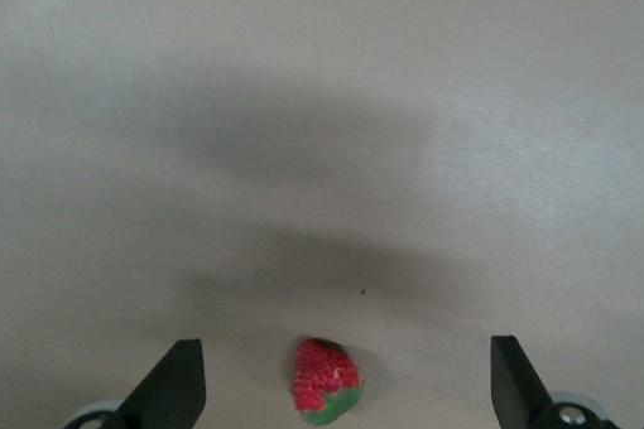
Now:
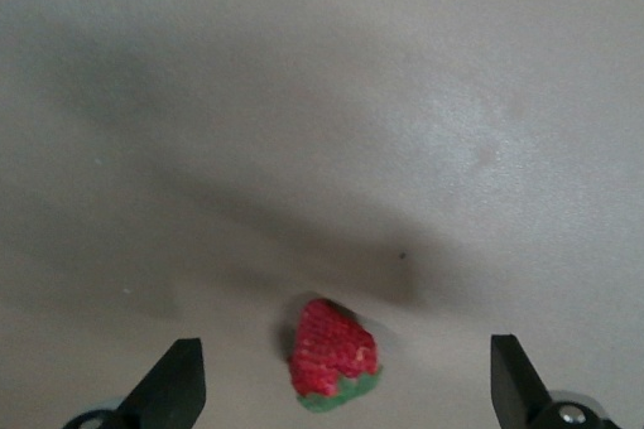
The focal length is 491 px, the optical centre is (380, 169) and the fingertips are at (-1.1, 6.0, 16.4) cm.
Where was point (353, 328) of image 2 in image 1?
[331, 355]
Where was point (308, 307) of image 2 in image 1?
[299, 346]
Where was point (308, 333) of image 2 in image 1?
[299, 366]
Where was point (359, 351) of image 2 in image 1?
[335, 371]
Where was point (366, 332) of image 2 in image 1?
[346, 357]
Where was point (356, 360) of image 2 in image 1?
[334, 378]
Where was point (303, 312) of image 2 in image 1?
[296, 350]
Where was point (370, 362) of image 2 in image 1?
[347, 379]
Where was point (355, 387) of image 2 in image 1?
[337, 400]
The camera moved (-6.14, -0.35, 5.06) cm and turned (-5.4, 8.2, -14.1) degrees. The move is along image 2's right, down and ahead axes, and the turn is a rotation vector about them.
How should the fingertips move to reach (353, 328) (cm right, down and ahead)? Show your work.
Match in image 1: (331, 355)
Lens distortion: small
With the camera's turn undone = (331, 355) rotated by (5.4, -8.2, 14.1) degrees = (223, 283)
Shift in x = 223 - 353 = -130 px
Pixels from centre = 223 - 380 = -157 px
Depth = (focal length * move right - pixels from centre * move ahead) / shift = (491 * (-6.14) - (-157) * 5.06) / (-130) = (-3014.74 - (-794.42)) / (-130) = -2220.32 / (-130) = 17.1 cm
Right of the camera = (x - centre x) * depth / focal length = (353 - 380) * 17.1 / 491 = -0.9 cm
Down from the camera = (y - centre y) * depth / focal length = (328 - 169) * 17.1 / 491 = 5.5 cm
From the fingertips = (right, down, depth) - fingertips = (-0.9, 5.5, 17.1) - (-1.1, 6.0, 16.4) = (0.2, -0.5, 0.7) cm
Between the fingers? maybe
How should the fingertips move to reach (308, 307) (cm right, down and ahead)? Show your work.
Match in image 1: (299, 346)
Lens distortion: small
With the camera's turn undone = (299, 346) rotated by (5.4, -8.2, 14.1) degrees = (192, 268)
Shift in x = 192 - 308 = -116 px
Pixels from centre = 192 - 380 = -188 px
Depth = (focal length * move right - pixels from centre * move ahead) / shift = (491 * (-6.14) - (-188) * 5.06) / (-116) = (-3014.74 - (-951.28)) / (-116) = -2063.46 / (-116) = 17.8 cm
Right of the camera = (x - centre x) * depth / focal length = (308 - 380) * 17.8 / 491 = -2.6 cm
Down from the camera = (y - centre y) * depth / focal length = (307 - 169) * 17.8 / 491 = 5.0 cm
From the fingertips = (right, down, depth) - fingertips = (-2.6, 5.0, 17.8) - (-1.1, 6.0, 16.4) = (-1.5, -1.0, 1.4) cm
Between the fingers? no
